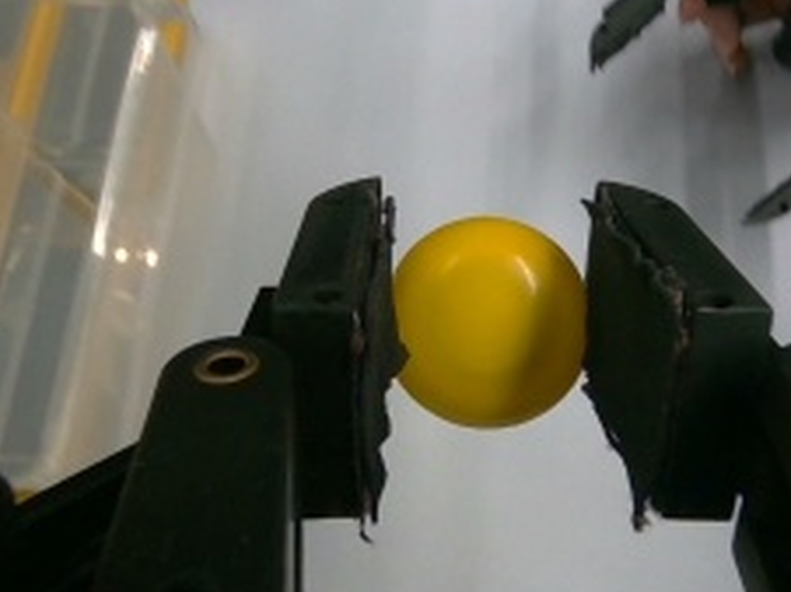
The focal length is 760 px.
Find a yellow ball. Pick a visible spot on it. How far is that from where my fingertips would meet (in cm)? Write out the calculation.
Where the fingertips would meet: pixel (481, 271), depth ≈ 11.4 cm
Yellow ball: pixel (488, 320), depth ≈ 8.9 cm
Ahead = object depth − fingertip depth = 8.9 − 11.4 = -2.5 cm
Right of the fingertips ≈ -0.1 cm
Down from the fingertips ≈ 0.4 cm
Total distance = √(ahead² + right² + down²) = √((-2.5)² + (-0.1)² + 0.4²) = 2.5 cm
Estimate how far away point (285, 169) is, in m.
0.387
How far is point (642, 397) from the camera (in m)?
0.079
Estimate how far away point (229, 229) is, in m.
0.377
